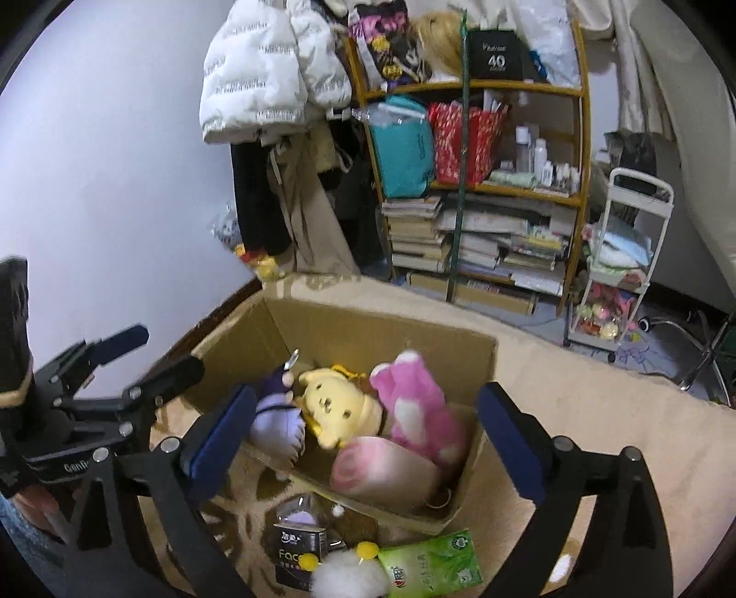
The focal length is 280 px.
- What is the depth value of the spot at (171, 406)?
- It's roughly 35.0 centimeters from the lens.
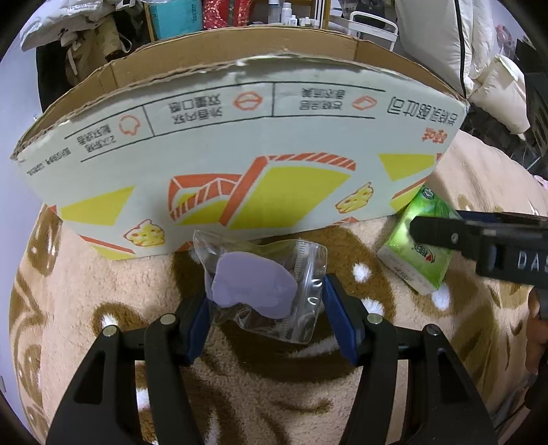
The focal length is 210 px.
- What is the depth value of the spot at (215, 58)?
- It's roughly 13.8 centimeters from the lens.
